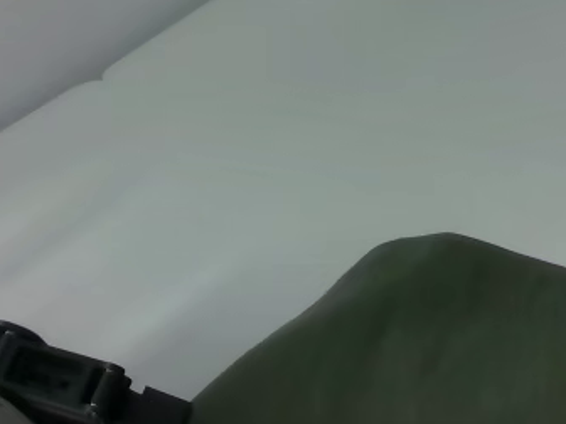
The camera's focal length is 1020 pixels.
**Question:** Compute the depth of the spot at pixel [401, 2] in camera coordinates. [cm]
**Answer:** 78.0 centimetres or so.

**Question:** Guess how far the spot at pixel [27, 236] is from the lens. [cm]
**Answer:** The depth is 68.9 centimetres.

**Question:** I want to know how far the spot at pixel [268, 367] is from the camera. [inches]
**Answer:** About 17.8 inches.

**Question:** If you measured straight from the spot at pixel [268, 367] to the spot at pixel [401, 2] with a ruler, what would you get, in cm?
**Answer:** approx 41.1 centimetres

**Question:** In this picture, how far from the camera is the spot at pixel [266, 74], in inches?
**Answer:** Depth: 30.2 inches.

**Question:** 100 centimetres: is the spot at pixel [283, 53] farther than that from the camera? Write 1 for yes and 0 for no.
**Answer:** 0

